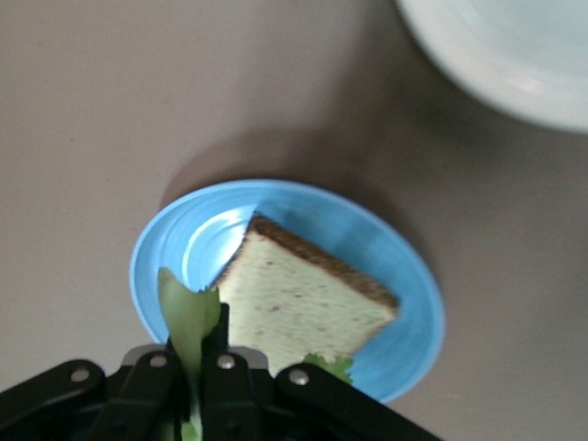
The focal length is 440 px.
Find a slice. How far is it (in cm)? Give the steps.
Pixel: (299, 302)
Edges: (225, 269), (359, 347)
Apparent size = √((359 - 225)² + (347 - 269)²) = 155 px
Real size ≈ 9.7 cm
Depth = focal length × real size / apparent size = 440 × 9.7 / 155 = 27.5 cm
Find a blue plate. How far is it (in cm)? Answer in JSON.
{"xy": [192, 237], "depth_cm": 29.0}
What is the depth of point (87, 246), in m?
0.332
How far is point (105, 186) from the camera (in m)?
0.299
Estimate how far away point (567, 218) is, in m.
0.227
